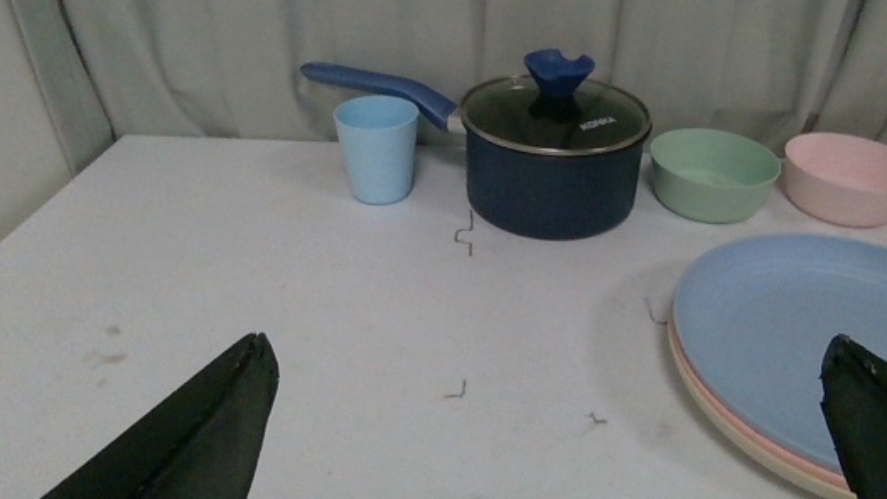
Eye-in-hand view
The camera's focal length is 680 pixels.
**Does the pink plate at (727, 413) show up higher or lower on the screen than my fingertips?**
Lower.

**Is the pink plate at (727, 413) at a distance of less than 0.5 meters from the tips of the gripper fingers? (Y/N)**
Y.

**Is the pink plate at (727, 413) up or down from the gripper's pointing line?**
Down.

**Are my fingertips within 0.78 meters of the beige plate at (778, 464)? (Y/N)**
Y.

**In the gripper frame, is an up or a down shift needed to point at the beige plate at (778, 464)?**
Down.

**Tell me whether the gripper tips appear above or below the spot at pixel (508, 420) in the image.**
Above.

